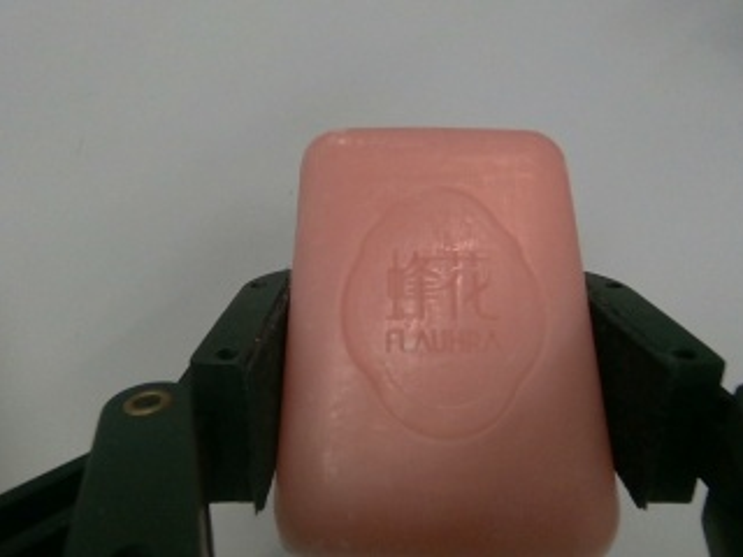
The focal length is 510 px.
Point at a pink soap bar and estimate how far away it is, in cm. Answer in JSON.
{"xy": [446, 458], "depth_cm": 7.2}
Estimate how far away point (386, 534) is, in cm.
7.0
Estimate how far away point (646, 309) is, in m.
0.082
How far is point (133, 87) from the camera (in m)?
0.195
